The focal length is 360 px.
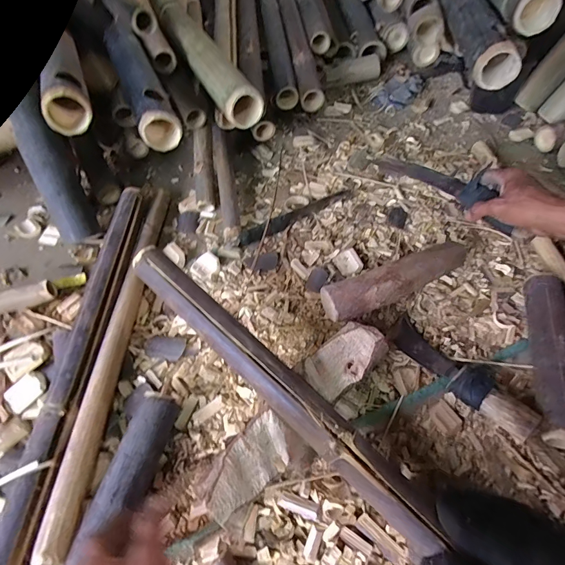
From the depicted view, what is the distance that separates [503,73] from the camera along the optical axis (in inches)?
22.87

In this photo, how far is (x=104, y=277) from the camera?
2.085ft

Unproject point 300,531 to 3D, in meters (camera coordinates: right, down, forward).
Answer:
(0.023, 0.319, 0.466)

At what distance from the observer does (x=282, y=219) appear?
0.718 m

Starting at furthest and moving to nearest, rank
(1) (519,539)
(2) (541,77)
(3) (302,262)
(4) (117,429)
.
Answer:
(2) (541,77) → (3) (302,262) → (4) (117,429) → (1) (519,539)

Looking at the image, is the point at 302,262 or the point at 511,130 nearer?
the point at 302,262

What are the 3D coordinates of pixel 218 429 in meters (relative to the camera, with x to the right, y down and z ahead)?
(-0.096, 0.221, 0.548)

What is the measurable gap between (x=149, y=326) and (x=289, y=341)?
0.250 meters

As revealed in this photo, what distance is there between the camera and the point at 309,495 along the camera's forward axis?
483mm

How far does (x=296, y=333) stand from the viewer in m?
0.619

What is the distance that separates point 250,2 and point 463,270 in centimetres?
89.2

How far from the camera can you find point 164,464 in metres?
0.520

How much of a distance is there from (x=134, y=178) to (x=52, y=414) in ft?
1.792

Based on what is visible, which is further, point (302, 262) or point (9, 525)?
point (302, 262)

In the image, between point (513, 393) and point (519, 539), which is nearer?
point (519, 539)

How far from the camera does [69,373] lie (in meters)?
0.543

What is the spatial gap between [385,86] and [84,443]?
992mm

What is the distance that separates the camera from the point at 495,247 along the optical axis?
2.232 feet

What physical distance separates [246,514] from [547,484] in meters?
0.396

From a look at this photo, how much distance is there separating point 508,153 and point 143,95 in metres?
0.752

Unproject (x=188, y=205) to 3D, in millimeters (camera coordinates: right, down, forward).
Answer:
(-202, -166, 782)

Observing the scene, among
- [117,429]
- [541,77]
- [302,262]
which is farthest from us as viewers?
[541,77]

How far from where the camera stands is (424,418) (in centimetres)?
53.4
